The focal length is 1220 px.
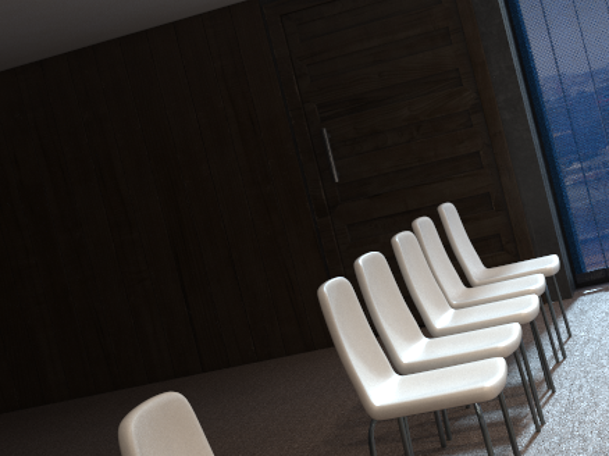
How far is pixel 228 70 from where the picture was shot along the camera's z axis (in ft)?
27.6

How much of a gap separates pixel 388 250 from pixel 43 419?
8.70 ft

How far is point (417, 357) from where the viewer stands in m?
4.89

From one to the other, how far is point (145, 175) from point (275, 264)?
114 centimetres

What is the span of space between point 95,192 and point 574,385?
4.29 m

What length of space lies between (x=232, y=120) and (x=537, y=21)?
2.19m

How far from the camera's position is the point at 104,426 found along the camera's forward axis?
7724 millimetres

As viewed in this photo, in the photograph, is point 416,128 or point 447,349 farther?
point 416,128

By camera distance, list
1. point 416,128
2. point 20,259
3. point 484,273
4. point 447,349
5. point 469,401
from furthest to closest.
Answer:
point 20,259 > point 416,128 > point 484,273 > point 447,349 > point 469,401

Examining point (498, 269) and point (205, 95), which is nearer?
point (498, 269)

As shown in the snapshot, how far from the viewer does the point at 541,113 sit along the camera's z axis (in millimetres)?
8060

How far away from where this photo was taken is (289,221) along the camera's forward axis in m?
8.43

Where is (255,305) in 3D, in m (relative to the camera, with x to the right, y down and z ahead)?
(-0.34, 0.53, 8.59)

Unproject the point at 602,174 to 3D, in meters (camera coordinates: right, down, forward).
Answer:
(1.98, -0.36, 8.02)

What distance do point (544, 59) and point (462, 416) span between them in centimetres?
321

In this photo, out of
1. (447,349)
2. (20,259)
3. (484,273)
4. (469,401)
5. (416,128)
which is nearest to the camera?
(469,401)

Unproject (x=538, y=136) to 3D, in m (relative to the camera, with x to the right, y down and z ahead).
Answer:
(1.59, -0.62, 8.21)

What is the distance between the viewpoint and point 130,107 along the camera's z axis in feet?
28.4

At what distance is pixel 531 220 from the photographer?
7.97m

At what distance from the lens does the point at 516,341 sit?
4.78 metres

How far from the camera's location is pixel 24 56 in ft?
27.6

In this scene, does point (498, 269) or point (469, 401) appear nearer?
point (469, 401)

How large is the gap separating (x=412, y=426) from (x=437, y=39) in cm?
318
